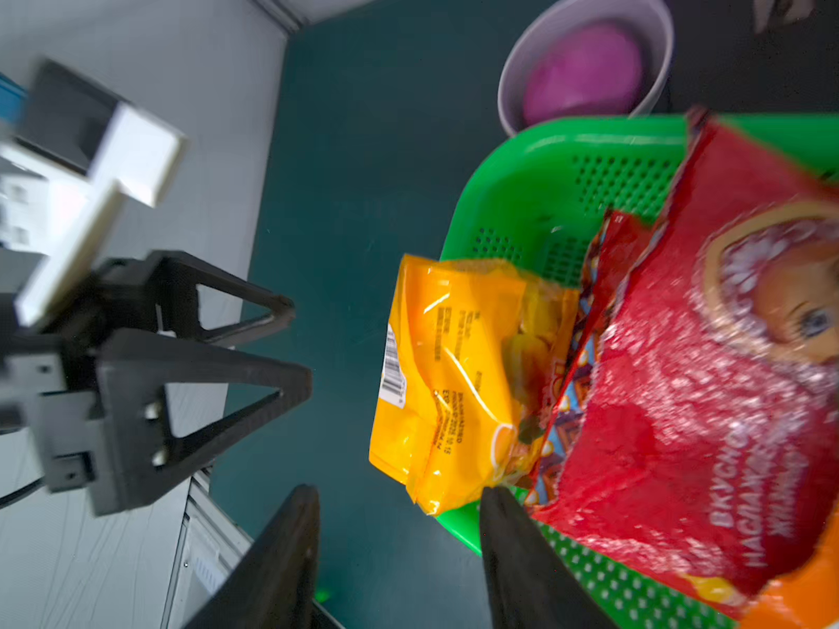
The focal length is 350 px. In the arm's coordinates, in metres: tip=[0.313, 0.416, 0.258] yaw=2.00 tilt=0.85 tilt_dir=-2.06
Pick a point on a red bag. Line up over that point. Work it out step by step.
Red bag: pixel (703, 473)
Spot straight below the gripper: (514, 443)
Offset right in the image ≈ 0.080 m
Offset up in the image ≈ -0.009 m
Image right, in the arm's axes = (cos(yaw), sin(yaw)) = (cos(2.00), sin(2.00)) = (-0.416, 0.909)
Image up, in the arm's axes = (-sin(yaw), cos(yaw)) = (-0.909, -0.416)
Move = offset right · image right + offset up · image up = 0.080 · (-0.416, 0.909) + (-0.009) · (-0.909, -0.416) = (-0.025, 0.076) m
Goal = tip + move = (0.313, 0.416) + (-0.025, 0.076) = (0.288, 0.492) m
Length of the move = √((-0.025)² + 0.076²) = 0.080 m
Lined up to begin with (within 0.02 m)? 0.080 ≥ 0.02, so no
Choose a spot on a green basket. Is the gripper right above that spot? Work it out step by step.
Green basket: pixel (578, 166)
Spot straight below the gripper: (514, 443)
Offset right in the image ≈ 0.037 m
Offset up in the image ≈ 0.163 m
Image right, in the arm's axes = (cos(yaw), sin(yaw)) = (cos(2.00), sin(2.00)) = (-0.416, 0.909)
Image up, in the arm's axes = (-sin(yaw), cos(yaw)) = (-0.909, -0.416)
Move = offset right · image right + offset up · image up = 0.037 · (-0.416, 0.909) + 0.163 · (-0.909, -0.416) = (-0.164, -0.034) m
Goal = tip + move = (0.313, 0.416) + (-0.164, -0.034) = (0.149, 0.382) m
Length of the move = √((-0.164)² + (-0.034)²) = 0.167 m
Lined up (within 0.02 m)? 0.167 ≥ 0.02, so no
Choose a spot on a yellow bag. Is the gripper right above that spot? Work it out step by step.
Yellow bag: pixel (480, 322)
Spot straight below the gripper: (514, 443)
Offset right in the image ≈ -0.008 m
Offset up in the image ≈ 0.060 m
Image right, in the arm's axes = (cos(yaw), sin(yaw)) = (cos(2.00), sin(2.00)) = (-0.416, 0.909)
Image up, in the arm's axes = (-sin(yaw), cos(yaw)) = (-0.909, -0.416)
Move = offset right · image right + offset up · image up = -0.008 · (-0.416, 0.909) + 0.060 · (-0.909, -0.416) = (-0.051, -0.032) m
Goal = tip + move = (0.313, 0.416) + (-0.051, -0.032) = (0.262, 0.384) m
Length of the move = √((-0.051)² + (-0.032)²) = 0.060 m
Lined up (within 0.02 m)? 0.060 ≥ 0.02, so no
